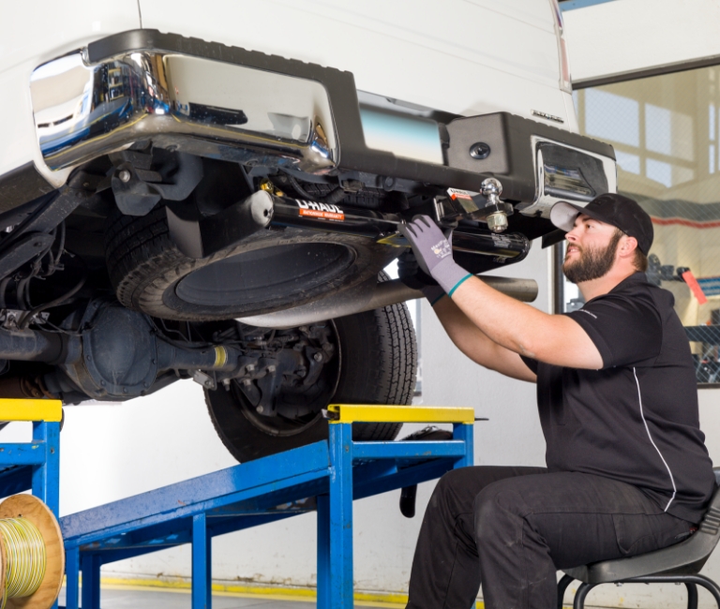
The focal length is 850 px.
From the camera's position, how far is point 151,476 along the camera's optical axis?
18.7 ft

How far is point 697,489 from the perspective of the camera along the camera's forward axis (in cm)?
204

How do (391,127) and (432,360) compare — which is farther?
(432,360)

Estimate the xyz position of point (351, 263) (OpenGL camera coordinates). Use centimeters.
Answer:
(-3, 12, -243)

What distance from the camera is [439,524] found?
2305 millimetres

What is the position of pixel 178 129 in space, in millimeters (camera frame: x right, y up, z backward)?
(-314, 303, -1471)

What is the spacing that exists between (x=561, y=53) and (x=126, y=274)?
51.5 inches

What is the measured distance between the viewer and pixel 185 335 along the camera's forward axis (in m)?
2.99

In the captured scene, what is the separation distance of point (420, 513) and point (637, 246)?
112 inches

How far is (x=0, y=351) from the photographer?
2.49m

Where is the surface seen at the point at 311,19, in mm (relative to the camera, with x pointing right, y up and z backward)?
(-99, 585, -1739)

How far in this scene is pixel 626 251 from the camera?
224cm

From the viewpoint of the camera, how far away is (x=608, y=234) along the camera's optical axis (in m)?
2.23

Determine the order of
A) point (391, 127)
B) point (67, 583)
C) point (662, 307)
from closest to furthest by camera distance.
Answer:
point (391, 127), point (662, 307), point (67, 583)

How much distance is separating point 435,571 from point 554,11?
1.56 m

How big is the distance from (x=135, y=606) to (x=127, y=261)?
3.08 metres

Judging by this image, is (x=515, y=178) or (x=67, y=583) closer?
(x=515, y=178)

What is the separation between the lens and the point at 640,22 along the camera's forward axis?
182 inches

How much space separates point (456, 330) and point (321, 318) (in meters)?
0.45

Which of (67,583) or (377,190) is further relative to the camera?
(67,583)

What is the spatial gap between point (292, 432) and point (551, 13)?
1.69 m

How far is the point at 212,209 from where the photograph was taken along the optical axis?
2.00 metres

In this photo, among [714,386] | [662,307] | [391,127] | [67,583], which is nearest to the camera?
[391,127]
